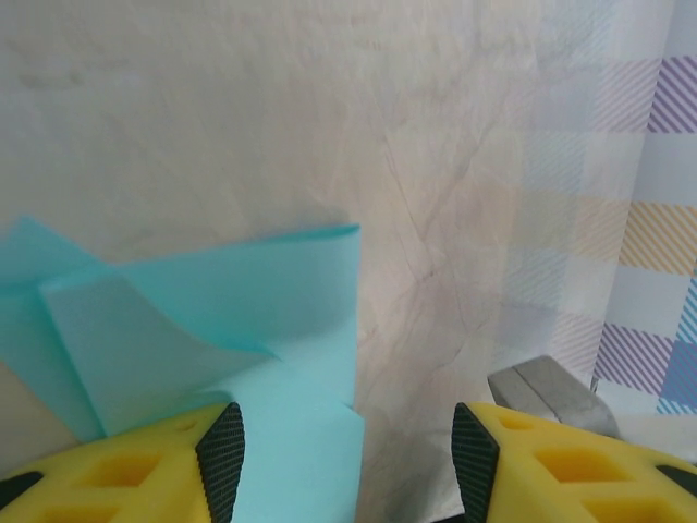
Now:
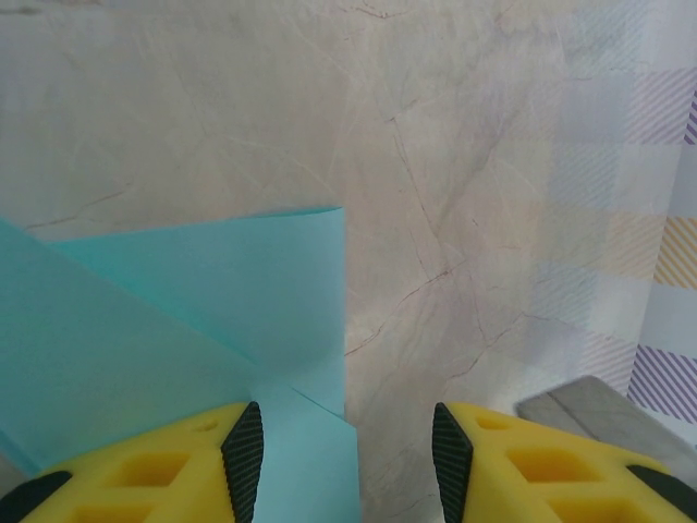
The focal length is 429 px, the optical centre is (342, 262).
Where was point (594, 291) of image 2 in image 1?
[564, 277]
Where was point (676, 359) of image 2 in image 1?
[639, 335]
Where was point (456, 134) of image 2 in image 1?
[441, 146]
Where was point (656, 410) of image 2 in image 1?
[620, 383]
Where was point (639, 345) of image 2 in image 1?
[605, 323]
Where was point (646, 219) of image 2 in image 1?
[612, 206]
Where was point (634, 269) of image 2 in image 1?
[601, 253]
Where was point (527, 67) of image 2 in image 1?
[504, 77]
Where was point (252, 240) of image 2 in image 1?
[264, 261]
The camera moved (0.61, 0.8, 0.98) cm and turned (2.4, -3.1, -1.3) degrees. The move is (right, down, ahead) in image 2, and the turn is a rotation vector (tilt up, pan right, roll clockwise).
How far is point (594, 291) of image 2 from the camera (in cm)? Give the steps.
In image 1: (564, 277)
Lens distortion: small
With the camera's turn undone = (564, 277) rotated by (-2.4, 3.1, 1.3) degrees = (594, 301)
Shift in y = 301 - 291 = 10 px
Pixels from centre = 301 - 262 = 39 px
Depth = (focal length * move down - pixels from centre * move ahead) / shift = (429 * 0.8 - 39 * 0.98) / 10 = (343.2 - 38.22) / 10 = 304.98 / 10 = 30.5 cm
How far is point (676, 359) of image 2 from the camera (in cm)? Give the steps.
In image 1: (639, 335)
Lens distortion: small
With the camera's turn undone = (639, 335) rotated by (-2.4, 3.1, 1.3) degrees = (675, 364)
Shift in y = 364 - 359 = 5 px, too small to triangulate
Depth ≈ 54.9 cm
